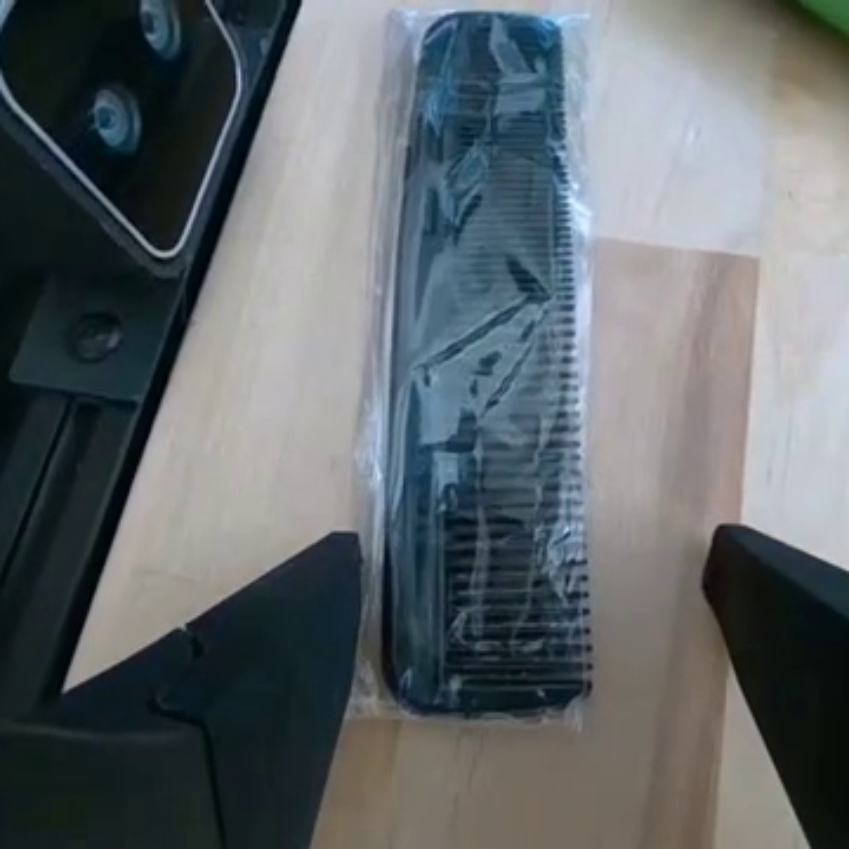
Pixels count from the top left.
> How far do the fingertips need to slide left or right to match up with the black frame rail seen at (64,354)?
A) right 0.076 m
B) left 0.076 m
B) left 0.076 m
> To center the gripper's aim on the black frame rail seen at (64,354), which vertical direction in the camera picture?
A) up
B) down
A) up
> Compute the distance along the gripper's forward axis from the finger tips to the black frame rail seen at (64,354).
0.021 m.
